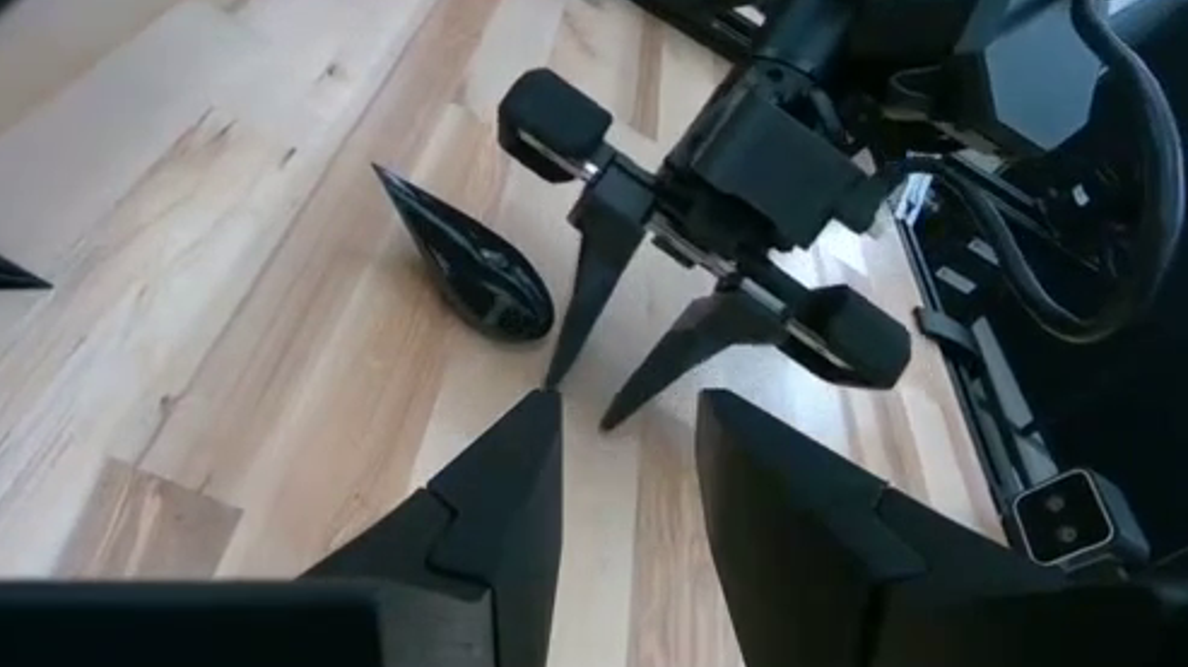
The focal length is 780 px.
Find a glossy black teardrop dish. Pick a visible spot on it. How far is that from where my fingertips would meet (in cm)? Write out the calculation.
Where the fingertips would meet: at (636, 430), depth ≈ 11.0 cm
Glossy black teardrop dish: at (471, 263), depth ≈ 31.9 cm
Ahead = object depth - fingertip depth = 31.9 - 11.0 = 20.9 cm
Right of the fingertips ≈ -4.8 cm
Down from the fingertips ≈ -3.1 cm
Distance = √(ahead² + right² + down²) = √(20.9² + (-4.8)² + (-3.1)²) = 21.7 cm
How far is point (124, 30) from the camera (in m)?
0.338
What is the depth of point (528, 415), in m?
0.096
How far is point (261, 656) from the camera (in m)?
0.036
